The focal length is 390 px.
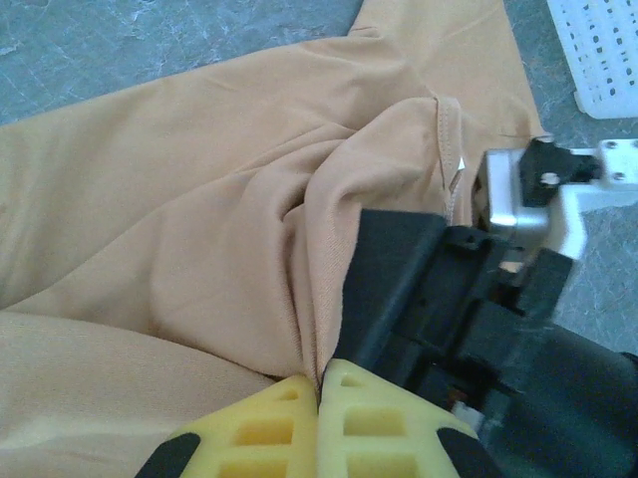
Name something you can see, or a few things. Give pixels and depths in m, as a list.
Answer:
- t-shirt (200, 198): 0.194 m

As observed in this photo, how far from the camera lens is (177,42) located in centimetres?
20.6

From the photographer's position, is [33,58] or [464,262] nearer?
[464,262]

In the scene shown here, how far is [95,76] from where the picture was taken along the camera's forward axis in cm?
19.0

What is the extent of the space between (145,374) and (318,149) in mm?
141

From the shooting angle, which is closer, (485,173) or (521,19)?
(485,173)

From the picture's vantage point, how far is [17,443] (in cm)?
15.6

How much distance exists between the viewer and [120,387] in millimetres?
164

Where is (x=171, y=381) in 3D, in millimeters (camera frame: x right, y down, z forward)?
(-60, 60, 166)

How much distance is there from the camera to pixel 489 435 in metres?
0.103

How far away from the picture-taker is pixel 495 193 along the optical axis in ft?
0.529

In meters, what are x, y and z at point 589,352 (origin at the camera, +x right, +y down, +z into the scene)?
(0.079, 0.032, 0.112)

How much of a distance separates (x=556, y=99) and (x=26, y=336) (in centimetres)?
39.0

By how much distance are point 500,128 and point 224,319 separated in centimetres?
24.1

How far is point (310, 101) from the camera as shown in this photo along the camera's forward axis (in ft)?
0.755

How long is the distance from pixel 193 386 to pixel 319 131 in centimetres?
14.9

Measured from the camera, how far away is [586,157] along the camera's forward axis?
147 millimetres

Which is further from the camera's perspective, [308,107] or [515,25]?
[515,25]
